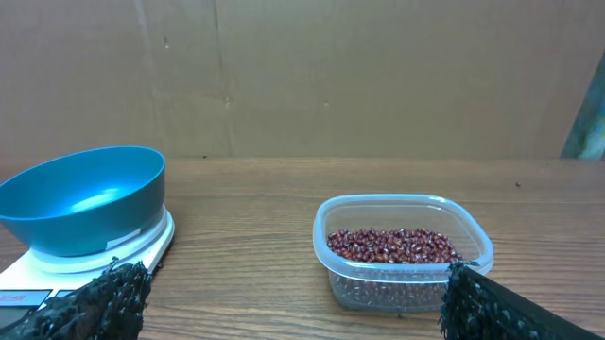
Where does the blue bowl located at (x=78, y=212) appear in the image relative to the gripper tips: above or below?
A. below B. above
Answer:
B. above
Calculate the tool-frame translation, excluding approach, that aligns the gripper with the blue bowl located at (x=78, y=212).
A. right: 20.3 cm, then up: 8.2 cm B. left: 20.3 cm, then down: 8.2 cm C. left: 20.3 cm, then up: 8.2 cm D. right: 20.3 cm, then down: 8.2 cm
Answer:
B. left: 20.3 cm, then down: 8.2 cm
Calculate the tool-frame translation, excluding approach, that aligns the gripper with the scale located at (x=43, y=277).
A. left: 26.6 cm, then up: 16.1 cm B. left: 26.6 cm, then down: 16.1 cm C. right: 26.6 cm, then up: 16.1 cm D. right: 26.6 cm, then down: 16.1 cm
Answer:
B. left: 26.6 cm, then down: 16.1 cm
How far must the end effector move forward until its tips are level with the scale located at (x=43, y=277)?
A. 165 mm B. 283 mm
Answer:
A. 165 mm
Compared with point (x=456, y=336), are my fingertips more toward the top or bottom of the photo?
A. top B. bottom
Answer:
A. top
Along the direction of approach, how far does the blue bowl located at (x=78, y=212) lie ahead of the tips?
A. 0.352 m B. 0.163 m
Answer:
B. 0.163 m
